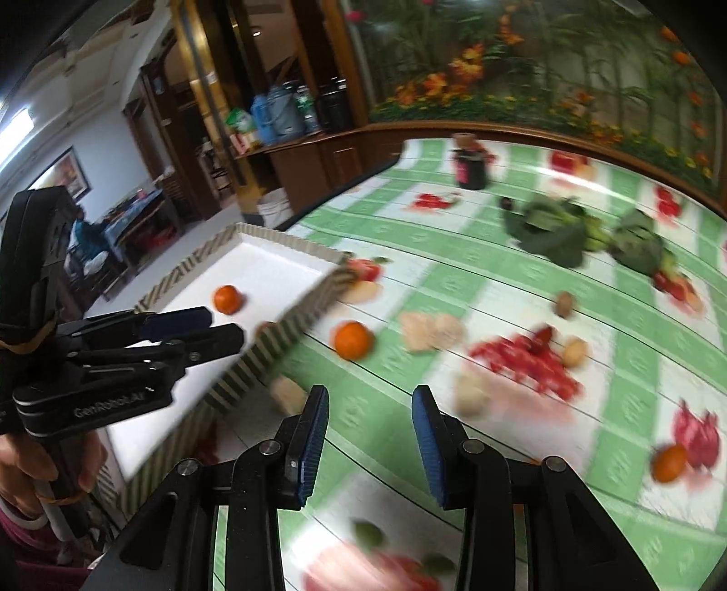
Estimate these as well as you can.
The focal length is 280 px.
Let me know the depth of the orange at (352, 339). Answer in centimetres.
20.7 cm.
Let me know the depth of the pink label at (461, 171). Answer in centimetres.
37.6 cm.
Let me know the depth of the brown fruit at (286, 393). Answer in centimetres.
18.2 cm.
